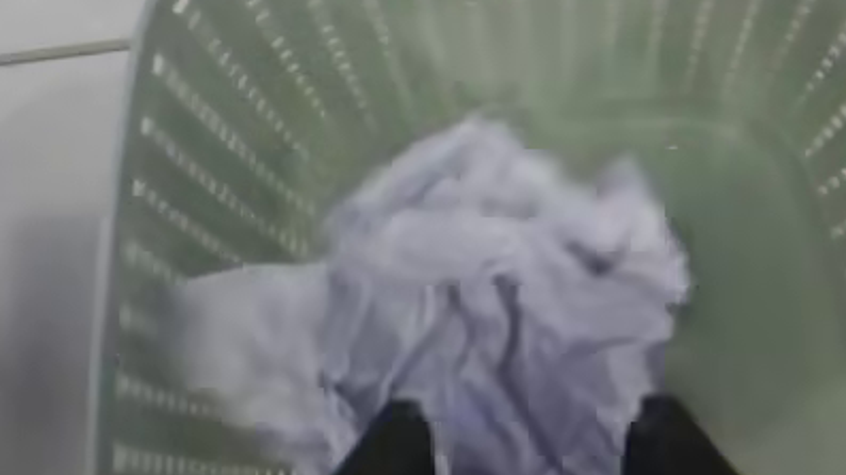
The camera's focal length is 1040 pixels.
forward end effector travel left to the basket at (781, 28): 12 centimeters
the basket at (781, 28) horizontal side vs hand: right
